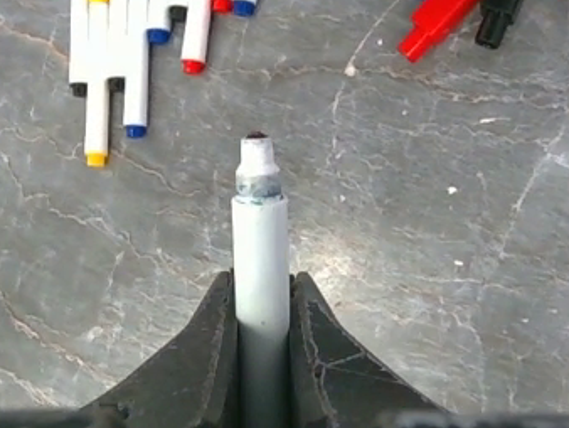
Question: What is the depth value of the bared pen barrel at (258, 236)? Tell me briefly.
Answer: Somewhere near 4.1 in.

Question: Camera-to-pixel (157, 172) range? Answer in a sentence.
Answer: It's about 11.1 in away.

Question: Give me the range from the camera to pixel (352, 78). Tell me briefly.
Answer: Estimated at 10.0 in.

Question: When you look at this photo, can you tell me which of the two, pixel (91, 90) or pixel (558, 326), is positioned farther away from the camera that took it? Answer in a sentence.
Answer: That would be pixel (91, 90).

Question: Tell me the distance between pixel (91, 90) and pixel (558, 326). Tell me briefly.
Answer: Best guess: 8.2 in.

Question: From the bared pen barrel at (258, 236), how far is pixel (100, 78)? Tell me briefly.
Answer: About 8.1 in, straight-line.

